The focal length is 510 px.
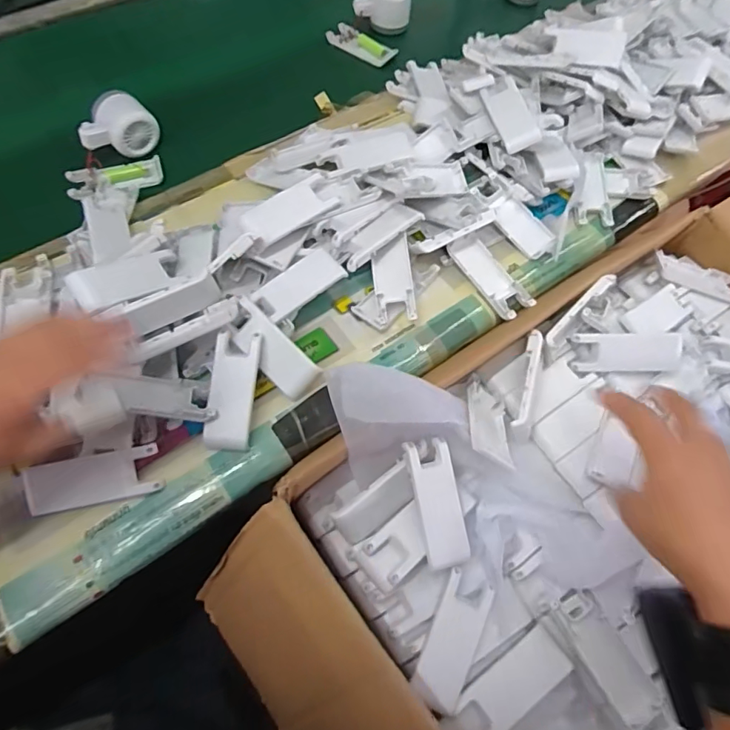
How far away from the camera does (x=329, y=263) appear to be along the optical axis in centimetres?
48.5

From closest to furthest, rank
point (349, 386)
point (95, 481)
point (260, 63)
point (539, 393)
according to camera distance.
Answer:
point (349, 386) → point (95, 481) → point (539, 393) → point (260, 63)

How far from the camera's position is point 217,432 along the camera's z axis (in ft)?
1.43

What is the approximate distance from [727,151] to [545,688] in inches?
27.10

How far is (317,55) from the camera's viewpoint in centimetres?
76.9

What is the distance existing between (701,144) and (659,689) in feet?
2.14

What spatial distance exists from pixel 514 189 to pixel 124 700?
2.198 ft

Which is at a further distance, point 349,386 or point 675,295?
point 675,295

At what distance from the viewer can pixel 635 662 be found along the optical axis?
1.360 feet

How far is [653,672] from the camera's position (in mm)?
415

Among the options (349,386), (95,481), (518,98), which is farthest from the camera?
(518,98)

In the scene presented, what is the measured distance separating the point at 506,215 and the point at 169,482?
0.44 m

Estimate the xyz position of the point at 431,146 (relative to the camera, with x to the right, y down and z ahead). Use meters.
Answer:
(0.076, -0.251, 0.585)

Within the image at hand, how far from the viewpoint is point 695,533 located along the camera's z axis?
267mm

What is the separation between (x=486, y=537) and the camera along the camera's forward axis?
42.4cm

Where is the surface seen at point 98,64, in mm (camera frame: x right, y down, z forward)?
(-394, -445, 757)

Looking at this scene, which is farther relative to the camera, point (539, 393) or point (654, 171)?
point (654, 171)

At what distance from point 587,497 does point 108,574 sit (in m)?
0.40

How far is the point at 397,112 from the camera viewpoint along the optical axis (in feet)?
2.19

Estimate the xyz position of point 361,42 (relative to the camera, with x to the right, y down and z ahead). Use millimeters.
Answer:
(-5, -474, 751)

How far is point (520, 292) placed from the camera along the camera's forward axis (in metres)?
0.53

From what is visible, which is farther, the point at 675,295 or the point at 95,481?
the point at 675,295

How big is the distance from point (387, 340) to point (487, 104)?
1.089 ft
